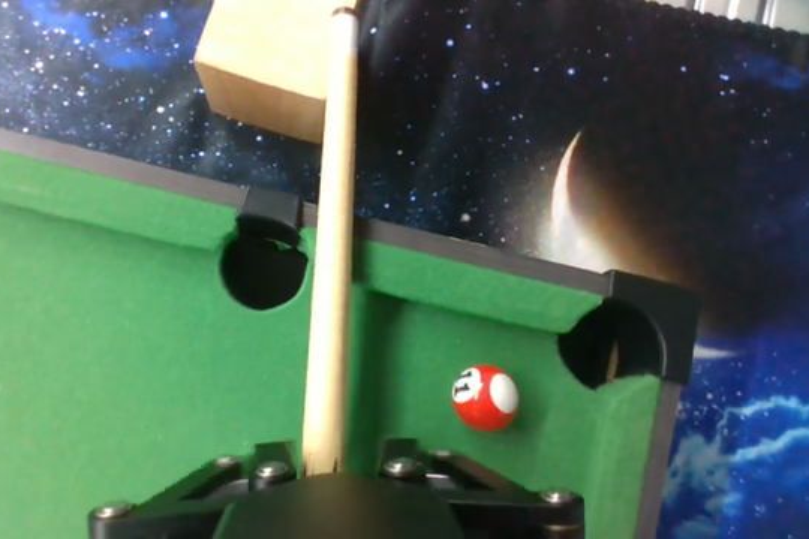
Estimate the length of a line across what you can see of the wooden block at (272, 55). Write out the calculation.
Real size ≈ 5.4 cm
Endpoints: (201, 38), (327, 69)
Size in the image = √((327 − 201)² + (69 − 38)²) = 130 px
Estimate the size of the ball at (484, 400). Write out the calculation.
Real size ≈ 2.4 cm
Endpoints: (484, 366), (484, 430)
Size in the image = 430 − 366 = 64 px
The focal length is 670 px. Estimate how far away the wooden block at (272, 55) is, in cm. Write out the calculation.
Distance from the camera = focal length × real size / size in the image = 670 × 5.4 / 130 = 27.8 cm
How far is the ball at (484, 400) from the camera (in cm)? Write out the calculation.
Distance from the camera = focal length × real size / size in the image = 670 × 2.4 / 64 = 25.1 cm
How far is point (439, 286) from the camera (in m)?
0.264
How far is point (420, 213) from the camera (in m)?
0.340
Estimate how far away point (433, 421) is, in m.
0.272
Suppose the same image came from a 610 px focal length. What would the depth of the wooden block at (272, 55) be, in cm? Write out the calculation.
Distance from the camera = focal length × real size / size in the image = 610 × 5.4 / 130 = 25.3 cm
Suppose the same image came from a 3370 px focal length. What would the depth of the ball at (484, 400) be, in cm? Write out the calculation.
Distance from the camera = focal length × real size / size in the image = 3370 × 2.4 / 64 = 126.4 cm
